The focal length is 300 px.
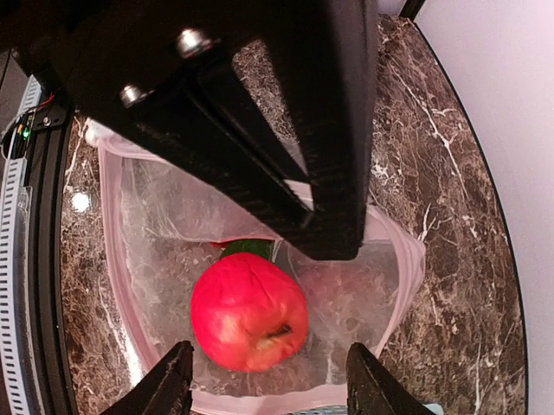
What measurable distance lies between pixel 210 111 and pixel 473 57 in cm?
63.4

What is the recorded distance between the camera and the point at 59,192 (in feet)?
1.145

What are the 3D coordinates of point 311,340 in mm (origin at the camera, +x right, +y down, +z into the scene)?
(51, 160, 332)

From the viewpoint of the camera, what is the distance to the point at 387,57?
49.7 centimetres

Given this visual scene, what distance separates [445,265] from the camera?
1.244 feet

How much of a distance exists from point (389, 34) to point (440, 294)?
0.523 metres

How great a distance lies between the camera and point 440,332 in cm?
34.8

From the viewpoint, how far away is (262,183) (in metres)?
0.072

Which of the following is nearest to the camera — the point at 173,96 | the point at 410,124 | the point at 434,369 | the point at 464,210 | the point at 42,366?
the point at 173,96

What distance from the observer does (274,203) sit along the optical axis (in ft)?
0.236

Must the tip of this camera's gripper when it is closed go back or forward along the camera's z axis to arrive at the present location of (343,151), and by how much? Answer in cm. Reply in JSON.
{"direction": "back", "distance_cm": 4.4}

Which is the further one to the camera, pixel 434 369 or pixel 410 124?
pixel 410 124

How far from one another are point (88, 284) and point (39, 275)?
83 mm

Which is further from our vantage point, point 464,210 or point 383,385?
point 464,210

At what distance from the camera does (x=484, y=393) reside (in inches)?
12.66

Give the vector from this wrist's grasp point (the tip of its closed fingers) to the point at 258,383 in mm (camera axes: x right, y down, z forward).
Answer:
(-13, 156, 216)

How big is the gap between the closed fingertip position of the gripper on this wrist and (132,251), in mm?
299

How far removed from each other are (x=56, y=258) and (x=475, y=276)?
2.005ft

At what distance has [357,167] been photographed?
0.053 meters

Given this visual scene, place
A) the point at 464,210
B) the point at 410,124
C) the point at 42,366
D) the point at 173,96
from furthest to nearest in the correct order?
the point at 410,124, the point at 464,210, the point at 42,366, the point at 173,96

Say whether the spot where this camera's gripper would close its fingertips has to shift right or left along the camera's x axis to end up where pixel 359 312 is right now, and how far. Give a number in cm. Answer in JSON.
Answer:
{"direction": "right", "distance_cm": 11.5}

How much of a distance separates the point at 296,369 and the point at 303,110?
0.346 metres

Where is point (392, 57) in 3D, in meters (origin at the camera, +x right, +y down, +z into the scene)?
(0.244, -0.297, 0.498)

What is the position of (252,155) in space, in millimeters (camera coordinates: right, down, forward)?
(-4, -13, 73)

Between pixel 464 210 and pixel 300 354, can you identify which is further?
pixel 464 210

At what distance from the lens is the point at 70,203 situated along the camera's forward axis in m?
0.346

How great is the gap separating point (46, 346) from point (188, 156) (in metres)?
0.400
